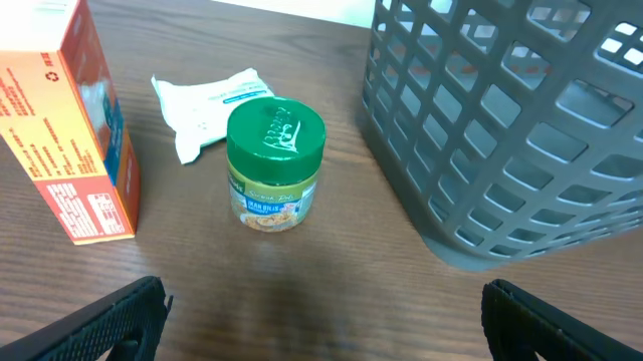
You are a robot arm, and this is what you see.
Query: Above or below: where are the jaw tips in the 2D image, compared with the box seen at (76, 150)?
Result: below
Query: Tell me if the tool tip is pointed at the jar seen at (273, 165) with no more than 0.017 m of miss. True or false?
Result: false
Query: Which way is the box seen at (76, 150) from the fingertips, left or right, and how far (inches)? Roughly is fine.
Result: left 5 in
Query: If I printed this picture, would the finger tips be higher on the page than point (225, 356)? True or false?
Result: true
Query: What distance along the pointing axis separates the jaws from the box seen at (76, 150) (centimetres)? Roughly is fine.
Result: roughly 9 cm
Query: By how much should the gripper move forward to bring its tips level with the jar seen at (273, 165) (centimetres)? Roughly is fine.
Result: roughly 11 cm
